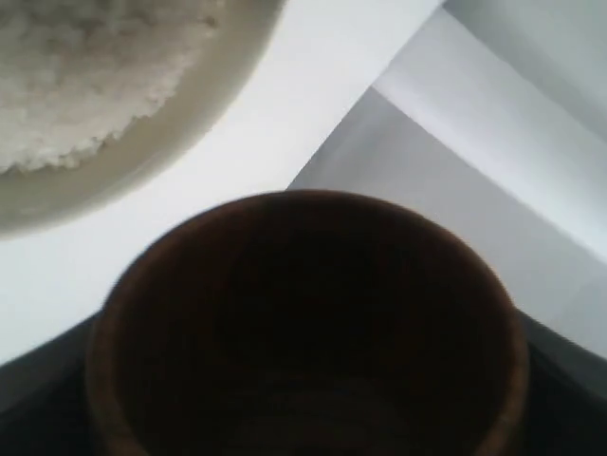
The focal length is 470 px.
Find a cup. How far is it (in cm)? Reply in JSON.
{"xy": [377, 275], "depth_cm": 11.1}
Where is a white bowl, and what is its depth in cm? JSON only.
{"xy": [39, 199], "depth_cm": 13.9}
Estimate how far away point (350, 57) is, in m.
0.31
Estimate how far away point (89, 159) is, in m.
0.15
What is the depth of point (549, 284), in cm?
36.5
